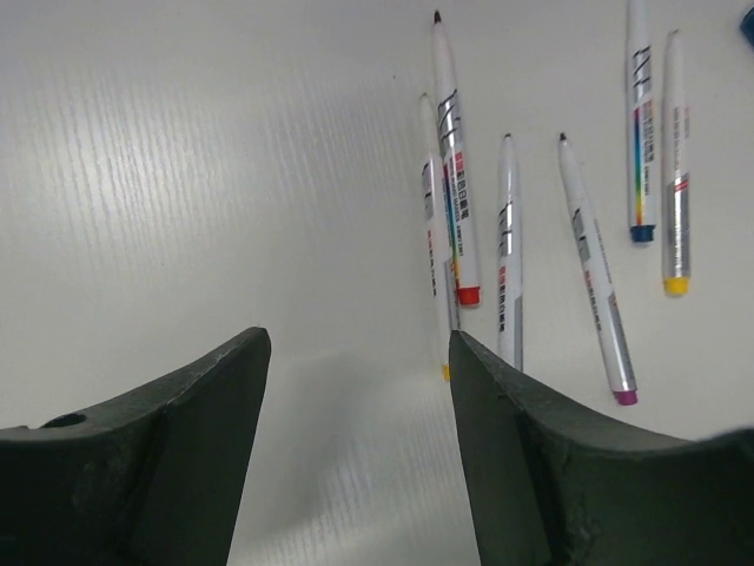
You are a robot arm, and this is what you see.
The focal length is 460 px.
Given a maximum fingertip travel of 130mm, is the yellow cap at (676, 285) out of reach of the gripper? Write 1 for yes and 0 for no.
1
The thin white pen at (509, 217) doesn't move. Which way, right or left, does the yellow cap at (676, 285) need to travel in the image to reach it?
left
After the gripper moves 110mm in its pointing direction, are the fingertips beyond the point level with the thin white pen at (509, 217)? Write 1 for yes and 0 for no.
1
